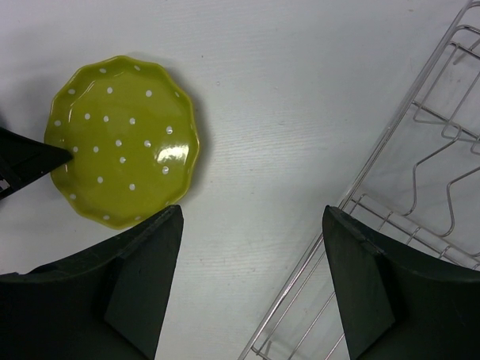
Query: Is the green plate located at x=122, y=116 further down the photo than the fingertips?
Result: no
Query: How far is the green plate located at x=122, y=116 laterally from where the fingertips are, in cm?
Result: 15.2cm left
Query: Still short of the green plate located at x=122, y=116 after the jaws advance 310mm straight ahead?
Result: no
